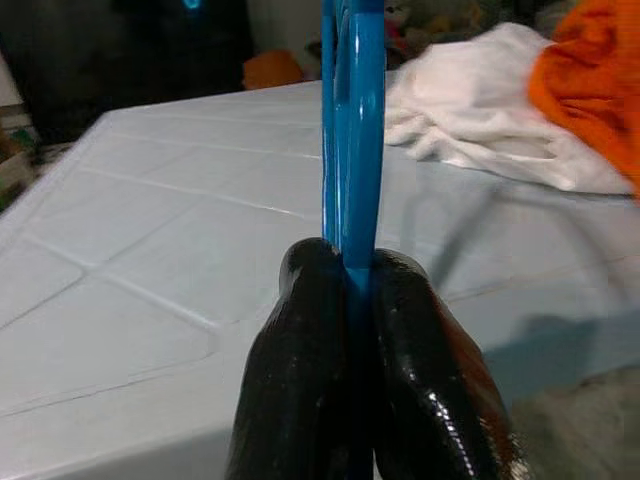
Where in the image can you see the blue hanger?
(355,130)

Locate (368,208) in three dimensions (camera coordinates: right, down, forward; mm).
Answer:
(8, -6, 75)

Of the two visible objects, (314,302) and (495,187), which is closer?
(314,302)

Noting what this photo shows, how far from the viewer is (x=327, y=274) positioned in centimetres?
7.4

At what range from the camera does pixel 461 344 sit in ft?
0.207

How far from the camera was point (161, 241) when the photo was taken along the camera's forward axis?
0.805ft

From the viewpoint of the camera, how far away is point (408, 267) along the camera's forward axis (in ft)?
0.254

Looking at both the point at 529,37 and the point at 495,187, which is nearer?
the point at 495,187

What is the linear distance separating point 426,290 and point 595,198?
22.7 centimetres

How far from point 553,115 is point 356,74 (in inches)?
11.84

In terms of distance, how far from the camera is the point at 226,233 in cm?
24.8

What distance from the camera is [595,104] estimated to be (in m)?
0.298

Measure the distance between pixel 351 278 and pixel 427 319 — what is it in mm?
18

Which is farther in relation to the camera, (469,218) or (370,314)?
(469,218)

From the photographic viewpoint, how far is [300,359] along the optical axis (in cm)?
5.9

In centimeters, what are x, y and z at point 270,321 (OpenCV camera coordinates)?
(-0.9, 1.4, 6.8)

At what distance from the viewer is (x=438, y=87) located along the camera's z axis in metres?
0.374

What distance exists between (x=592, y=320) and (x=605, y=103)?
0.707 feet
